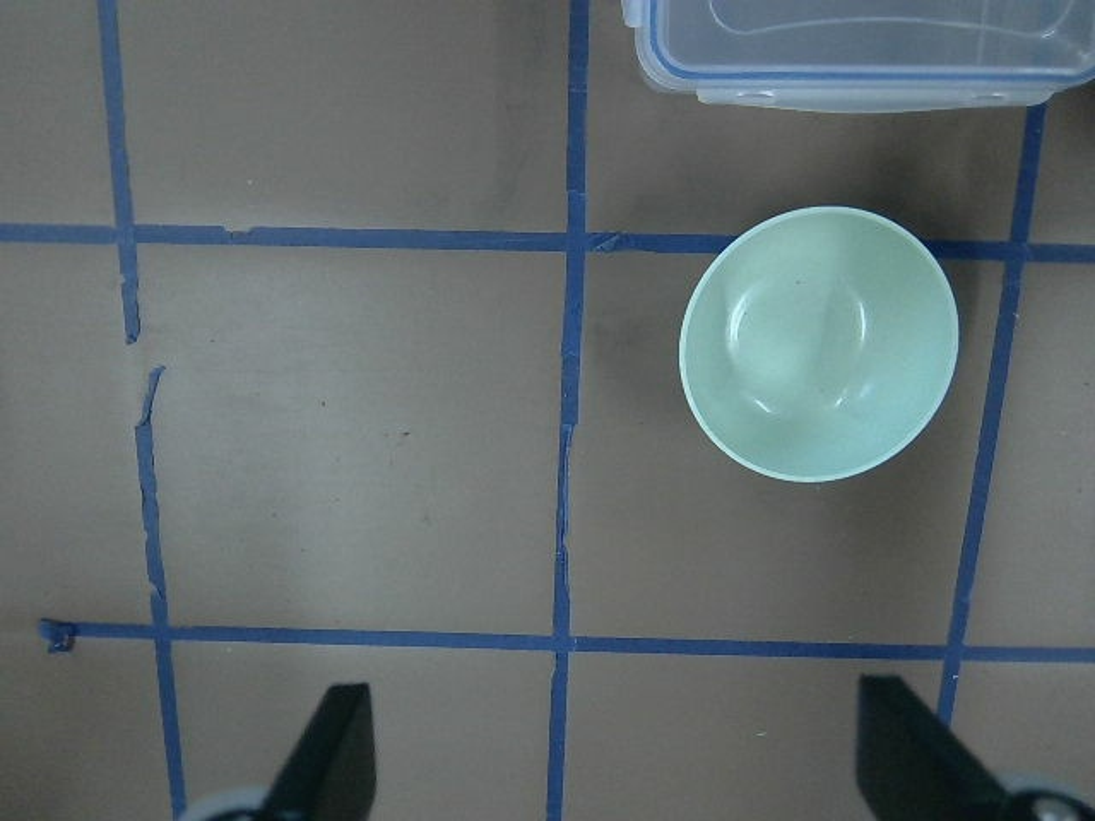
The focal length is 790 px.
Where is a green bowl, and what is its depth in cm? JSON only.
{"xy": [818, 334], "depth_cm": 43.3}
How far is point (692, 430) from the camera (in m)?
0.453
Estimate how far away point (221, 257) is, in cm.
43.5
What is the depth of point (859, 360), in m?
0.429
